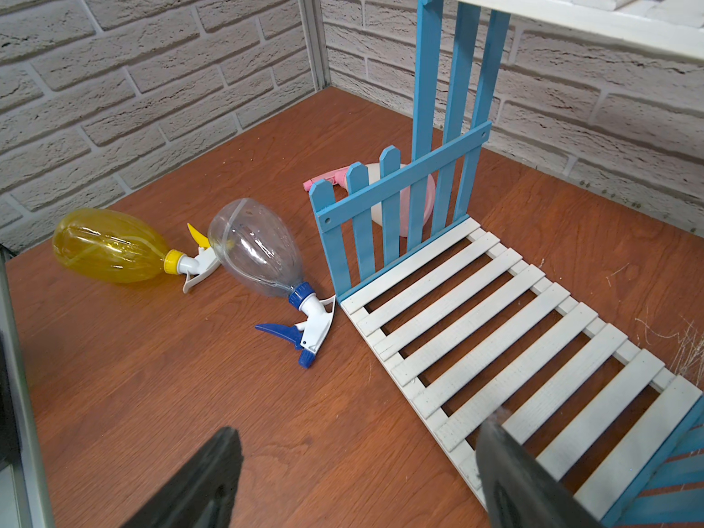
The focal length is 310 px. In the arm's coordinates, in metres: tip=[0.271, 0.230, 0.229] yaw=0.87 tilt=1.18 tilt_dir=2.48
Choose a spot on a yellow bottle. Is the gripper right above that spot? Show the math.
Yellow bottle: pixel (107, 246)
Going straight down, the gripper lands at: (386, 514)
Offset right in the image ≈ -0.342 m
Offset up in the image ≈ 0.253 m
Image right, in the arm's axes = (cos(yaw), sin(yaw)) = (cos(0.87), sin(0.87)) = (0.645, 0.764)
Image up, in the arm's axes = (-sin(yaw), cos(yaw)) = (-0.764, 0.645)
Move = offset right · image right + offset up · image up = -0.342 · (0.645, 0.764) + 0.253 · (-0.764, 0.645) = (-0.414, -0.098) m
Goal = tip + move = (0.271, 0.230) + (-0.414, -0.098) = (-0.143, 0.132) m
Distance to move = √((-0.414)² + (-0.098)²) = 0.425 m
Lined up (within 0.02 m)? 0.425 ≥ 0.02, so no
